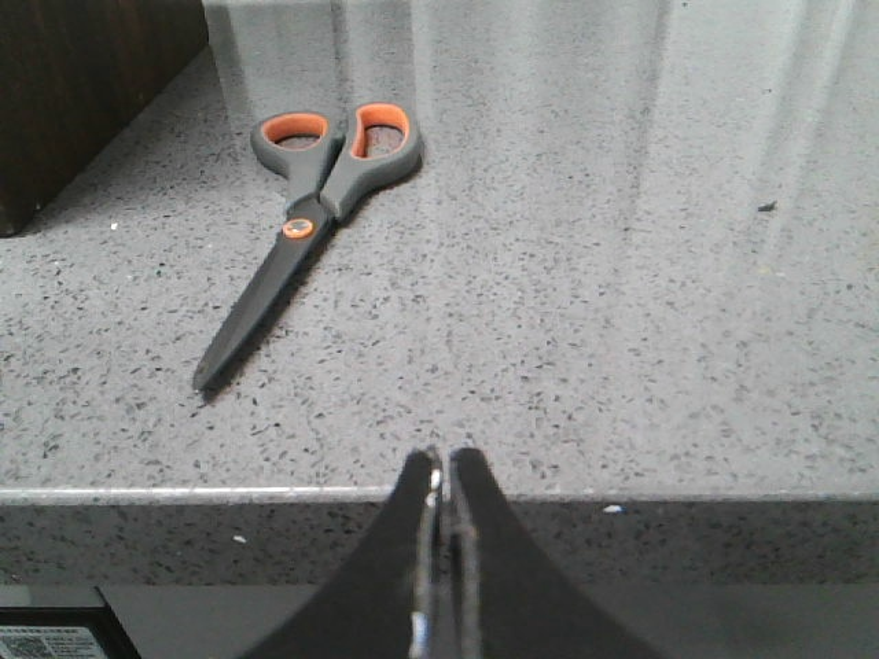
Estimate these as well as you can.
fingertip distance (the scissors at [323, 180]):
192 mm.
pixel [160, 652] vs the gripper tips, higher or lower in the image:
Lower.
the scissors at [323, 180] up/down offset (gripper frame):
25 mm up.
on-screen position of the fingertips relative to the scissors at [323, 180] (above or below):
Below.
